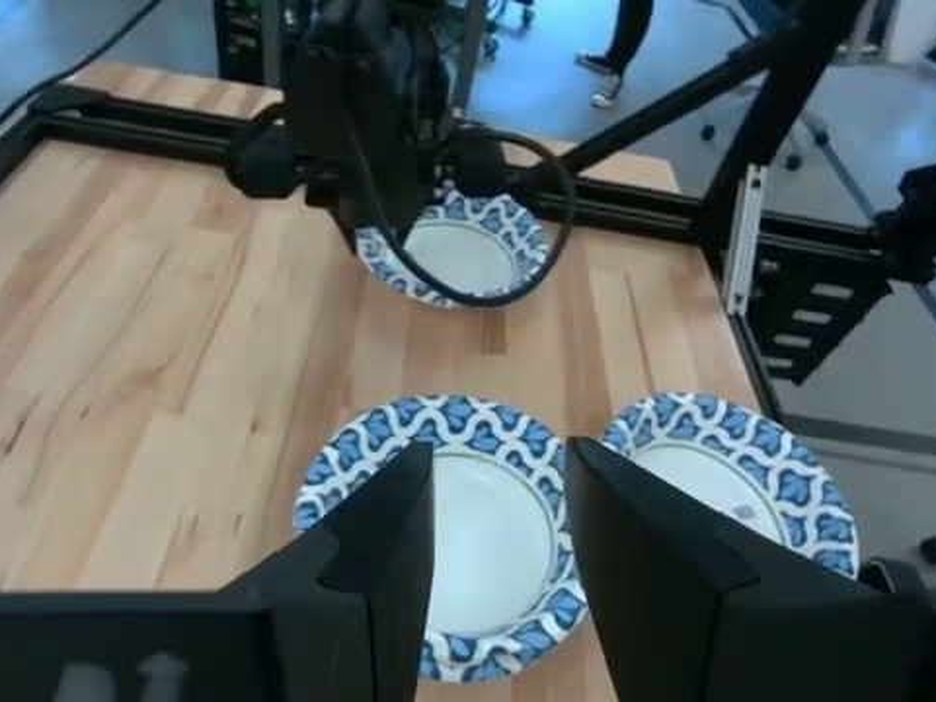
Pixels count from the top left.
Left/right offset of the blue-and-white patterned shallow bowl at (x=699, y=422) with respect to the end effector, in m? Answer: 0.193 m right.
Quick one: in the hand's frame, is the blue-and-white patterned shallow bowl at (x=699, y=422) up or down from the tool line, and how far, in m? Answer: 0.161 m down.
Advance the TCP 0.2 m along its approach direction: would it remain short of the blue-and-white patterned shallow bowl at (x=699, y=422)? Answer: Yes.
